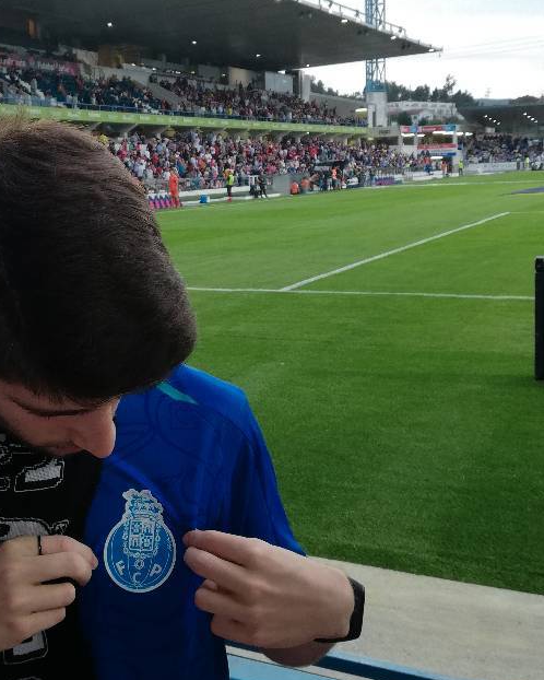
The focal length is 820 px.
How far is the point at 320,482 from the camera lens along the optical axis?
5.24 metres

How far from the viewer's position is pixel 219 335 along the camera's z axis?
31.6 feet

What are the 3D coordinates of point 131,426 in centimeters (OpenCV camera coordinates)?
(-20, 12, 116)

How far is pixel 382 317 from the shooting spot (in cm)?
1045

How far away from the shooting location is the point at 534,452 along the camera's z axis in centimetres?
575

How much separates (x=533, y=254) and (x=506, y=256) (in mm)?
506

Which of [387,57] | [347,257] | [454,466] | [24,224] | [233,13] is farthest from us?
[387,57]

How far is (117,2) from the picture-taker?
148 feet

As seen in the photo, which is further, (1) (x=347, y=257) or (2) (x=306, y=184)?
(2) (x=306, y=184)

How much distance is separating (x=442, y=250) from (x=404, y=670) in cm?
1601

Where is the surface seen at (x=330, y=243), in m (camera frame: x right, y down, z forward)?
(1.34, -2.26, 19.12)

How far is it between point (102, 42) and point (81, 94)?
422 inches

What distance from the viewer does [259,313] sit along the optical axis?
10.9 meters

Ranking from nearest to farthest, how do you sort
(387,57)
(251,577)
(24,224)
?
(24,224) < (251,577) < (387,57)

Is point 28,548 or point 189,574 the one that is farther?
point 189,574

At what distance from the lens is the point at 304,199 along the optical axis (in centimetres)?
3963

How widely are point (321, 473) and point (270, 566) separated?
4.35m

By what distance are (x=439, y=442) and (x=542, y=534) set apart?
1477 mm

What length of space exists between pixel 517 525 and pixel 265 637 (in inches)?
152

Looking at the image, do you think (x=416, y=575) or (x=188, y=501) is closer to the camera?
(x=188, y=501)

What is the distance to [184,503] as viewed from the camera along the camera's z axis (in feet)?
3.76

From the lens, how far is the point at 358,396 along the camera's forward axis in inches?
279

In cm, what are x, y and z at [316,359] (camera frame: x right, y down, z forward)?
(44, 19, 844)
